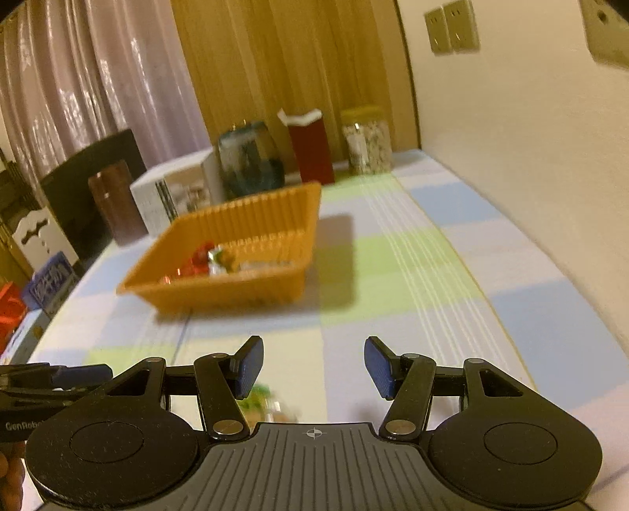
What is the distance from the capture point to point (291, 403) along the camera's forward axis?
235mm

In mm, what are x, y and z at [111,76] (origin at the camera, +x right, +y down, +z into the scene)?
(-1119, -1087, 1076)

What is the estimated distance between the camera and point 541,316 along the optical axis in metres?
0.228

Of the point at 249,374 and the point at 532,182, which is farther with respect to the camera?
the point at 532,182

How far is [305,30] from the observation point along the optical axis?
49.3 centimetres

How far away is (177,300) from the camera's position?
1.139 ft

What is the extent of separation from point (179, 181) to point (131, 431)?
58.4 centimetres

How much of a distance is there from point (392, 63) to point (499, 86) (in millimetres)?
357

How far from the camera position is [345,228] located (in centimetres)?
44.2

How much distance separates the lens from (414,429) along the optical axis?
56 mm

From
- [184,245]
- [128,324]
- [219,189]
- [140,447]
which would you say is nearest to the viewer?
[140,447]

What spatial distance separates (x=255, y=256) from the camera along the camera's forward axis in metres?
0.437

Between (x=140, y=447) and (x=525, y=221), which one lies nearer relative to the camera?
(x=140, y=447)

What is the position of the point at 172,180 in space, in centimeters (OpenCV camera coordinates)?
(-28.7, -18.8, 53.4)

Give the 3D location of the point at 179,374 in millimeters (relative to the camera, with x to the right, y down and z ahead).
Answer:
(-43, 33, 84)

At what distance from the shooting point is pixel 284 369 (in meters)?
0.266

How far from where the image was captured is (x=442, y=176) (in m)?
0.524

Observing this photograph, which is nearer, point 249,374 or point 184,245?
point 249,374

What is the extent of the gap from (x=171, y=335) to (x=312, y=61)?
2.027 feet

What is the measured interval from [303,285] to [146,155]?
1.577 metres

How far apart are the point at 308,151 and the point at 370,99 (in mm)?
231

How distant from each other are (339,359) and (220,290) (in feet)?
0.503

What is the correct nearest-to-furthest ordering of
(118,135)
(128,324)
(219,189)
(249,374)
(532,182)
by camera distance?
1. (249,374)
2. (532,182)
3. (128,324)
4. (219,189)
5. (118,135)
